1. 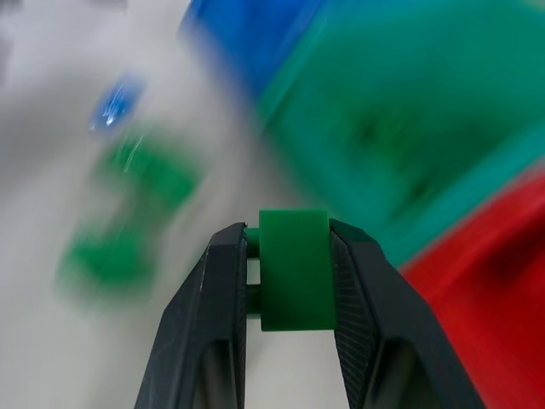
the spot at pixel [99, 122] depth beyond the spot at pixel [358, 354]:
17 centimeters
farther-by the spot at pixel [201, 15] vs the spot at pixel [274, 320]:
15 centimeters
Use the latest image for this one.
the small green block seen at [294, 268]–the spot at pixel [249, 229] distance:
2 centimeters
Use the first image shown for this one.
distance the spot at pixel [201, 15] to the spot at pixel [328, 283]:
23 centimeters
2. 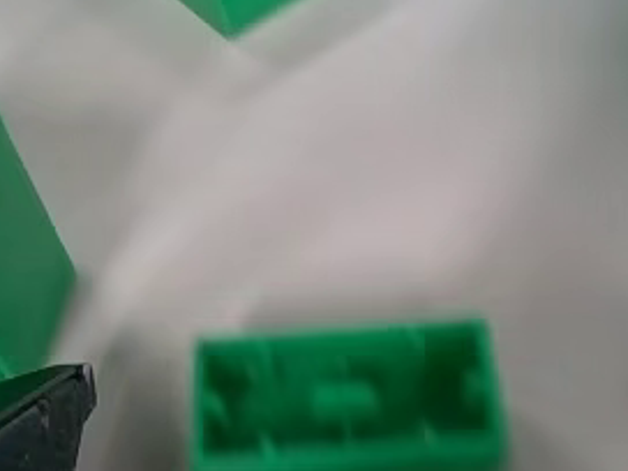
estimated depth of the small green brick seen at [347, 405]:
10 centimeters
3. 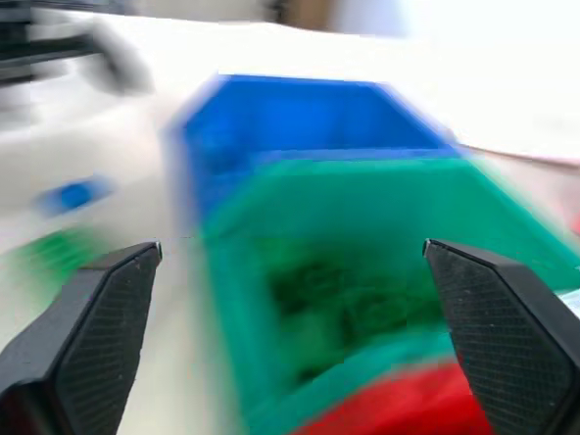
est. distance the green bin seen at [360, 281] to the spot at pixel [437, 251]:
14 centimeters
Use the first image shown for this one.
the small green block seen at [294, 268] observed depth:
9 centimeters
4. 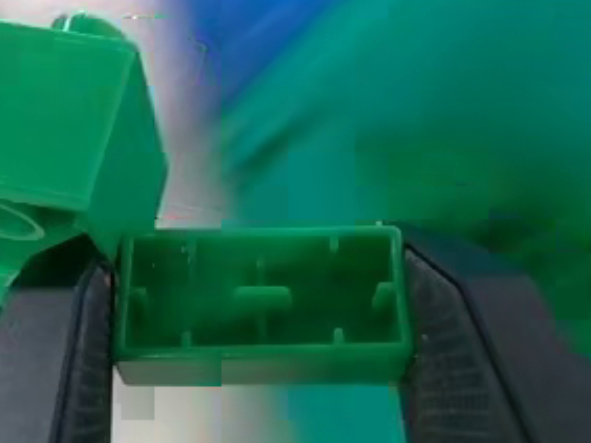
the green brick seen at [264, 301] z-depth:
9 centimeters
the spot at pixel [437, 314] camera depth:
8 centimeters
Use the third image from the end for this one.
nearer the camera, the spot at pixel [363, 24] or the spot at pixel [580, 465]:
the spot at pixel [580, 465]
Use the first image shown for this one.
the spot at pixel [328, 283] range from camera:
9 centimeters
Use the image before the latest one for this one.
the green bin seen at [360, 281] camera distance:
23 centimeters
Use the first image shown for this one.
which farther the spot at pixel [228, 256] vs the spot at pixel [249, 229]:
the spot at pixel [249, 229]
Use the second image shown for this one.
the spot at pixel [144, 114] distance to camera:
14 centimeters
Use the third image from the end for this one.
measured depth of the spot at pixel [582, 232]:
12 centimeters
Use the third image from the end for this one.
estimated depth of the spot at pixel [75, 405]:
10 centimeters
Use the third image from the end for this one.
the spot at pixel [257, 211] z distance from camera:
13 centimeters
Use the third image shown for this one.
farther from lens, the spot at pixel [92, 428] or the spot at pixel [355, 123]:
the spot at pixel [355, 123]
